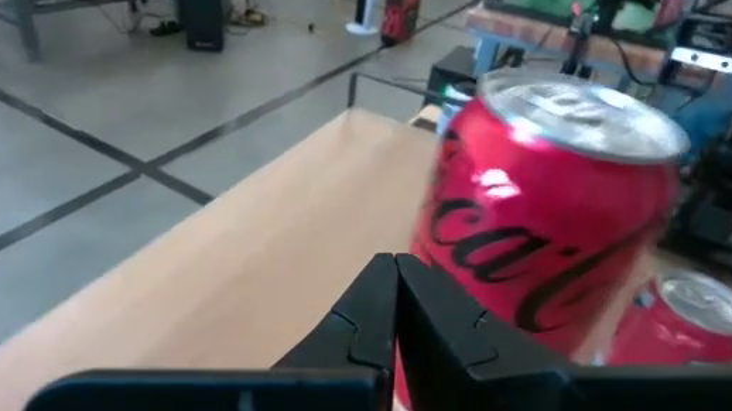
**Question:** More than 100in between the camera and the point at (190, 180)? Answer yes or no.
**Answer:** no

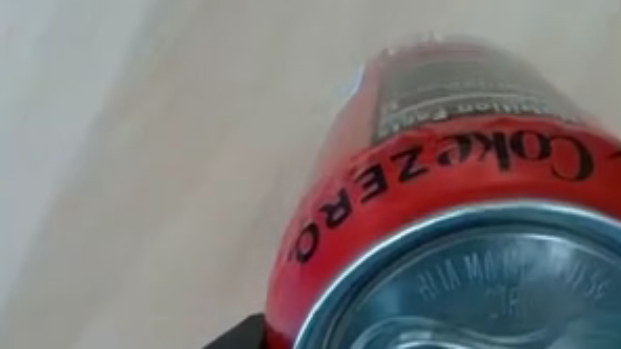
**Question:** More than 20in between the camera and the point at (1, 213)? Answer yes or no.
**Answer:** no

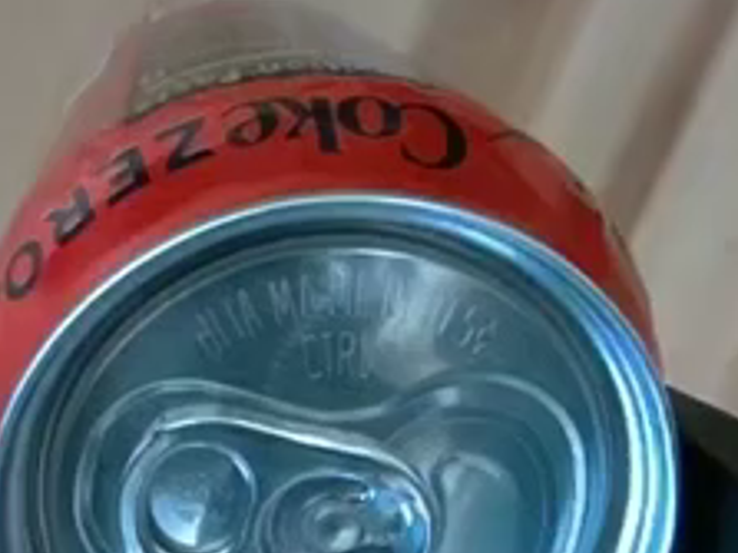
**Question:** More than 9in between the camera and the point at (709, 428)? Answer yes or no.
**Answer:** no

